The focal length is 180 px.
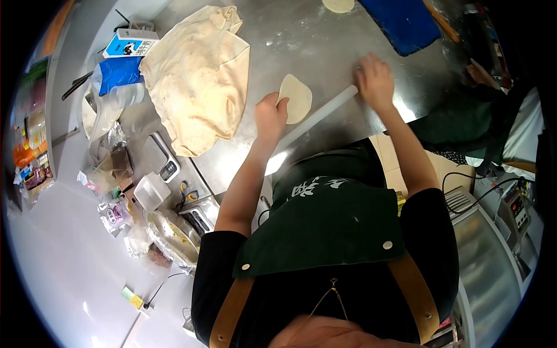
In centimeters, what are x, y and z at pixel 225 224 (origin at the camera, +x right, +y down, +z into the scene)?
(-10.6, 10.0, 35.0)

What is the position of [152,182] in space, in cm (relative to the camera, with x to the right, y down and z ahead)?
(-53.2, 3.0, 62.7)

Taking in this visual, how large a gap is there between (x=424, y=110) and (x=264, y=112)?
1.627 feet

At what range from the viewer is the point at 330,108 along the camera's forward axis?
445 mm

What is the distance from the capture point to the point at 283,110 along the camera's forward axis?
0.375 meters

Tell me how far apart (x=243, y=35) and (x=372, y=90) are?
388 millimetres

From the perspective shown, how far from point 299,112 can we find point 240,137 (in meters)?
0.204

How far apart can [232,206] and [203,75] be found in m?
0.393

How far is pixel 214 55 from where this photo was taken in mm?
426

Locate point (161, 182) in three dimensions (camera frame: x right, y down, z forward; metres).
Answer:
(-0.509, 0.031, 0.669)

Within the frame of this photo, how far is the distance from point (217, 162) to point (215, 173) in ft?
0.151

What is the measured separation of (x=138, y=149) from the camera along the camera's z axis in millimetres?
677

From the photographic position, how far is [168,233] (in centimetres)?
82.5

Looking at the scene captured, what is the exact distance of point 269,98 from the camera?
0.356 m

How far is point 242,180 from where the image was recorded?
1.163 feet

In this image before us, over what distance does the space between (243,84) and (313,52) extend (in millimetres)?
220

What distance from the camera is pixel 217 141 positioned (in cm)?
56.7

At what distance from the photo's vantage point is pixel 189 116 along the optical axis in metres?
0.516
